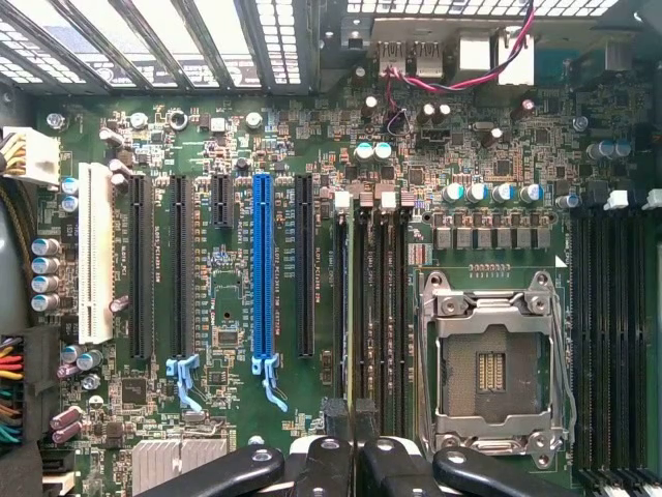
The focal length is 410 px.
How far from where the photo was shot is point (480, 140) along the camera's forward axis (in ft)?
0.703

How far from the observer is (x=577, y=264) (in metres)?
0.213

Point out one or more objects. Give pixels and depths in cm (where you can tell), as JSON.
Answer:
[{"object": "ram", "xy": [352, 312]}, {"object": "CPU socket", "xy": [491, 367], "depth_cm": 21.1}]

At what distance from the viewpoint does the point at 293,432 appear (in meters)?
0.210

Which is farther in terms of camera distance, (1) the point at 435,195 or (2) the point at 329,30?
(1) the point at 435,195

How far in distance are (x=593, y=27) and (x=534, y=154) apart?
6.1cm

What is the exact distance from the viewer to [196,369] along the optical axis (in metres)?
0.208

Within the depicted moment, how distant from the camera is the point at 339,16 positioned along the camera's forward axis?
175 mm

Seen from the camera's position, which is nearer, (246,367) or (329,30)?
(329,30)

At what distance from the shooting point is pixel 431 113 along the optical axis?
7.93 inches

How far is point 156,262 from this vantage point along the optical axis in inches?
8.20

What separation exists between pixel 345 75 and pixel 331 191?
0.200 ft

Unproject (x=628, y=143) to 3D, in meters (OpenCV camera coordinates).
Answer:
(0.158, -0.058, 0.213)

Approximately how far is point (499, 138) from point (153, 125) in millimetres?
177

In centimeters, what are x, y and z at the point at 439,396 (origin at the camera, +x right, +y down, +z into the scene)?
(5.6, 7.3, 20.9)

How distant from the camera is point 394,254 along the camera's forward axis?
0.210m

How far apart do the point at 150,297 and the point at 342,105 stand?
0.139 m
